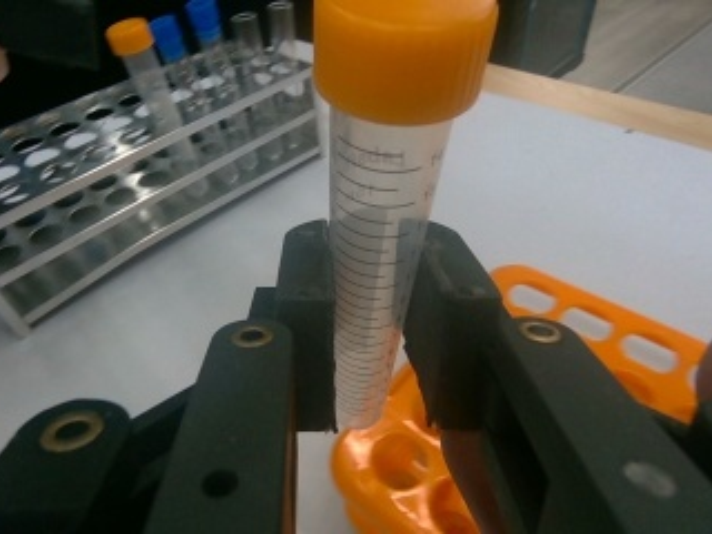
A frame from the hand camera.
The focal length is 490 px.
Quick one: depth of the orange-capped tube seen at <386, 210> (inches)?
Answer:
2.5 inches
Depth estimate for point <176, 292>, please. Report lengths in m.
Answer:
0.284 meters
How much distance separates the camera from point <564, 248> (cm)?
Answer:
29.2 centimeters
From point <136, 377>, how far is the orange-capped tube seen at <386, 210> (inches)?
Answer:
8.8 inches
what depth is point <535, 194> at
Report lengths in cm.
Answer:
33.1 centimeters
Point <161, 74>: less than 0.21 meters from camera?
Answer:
no
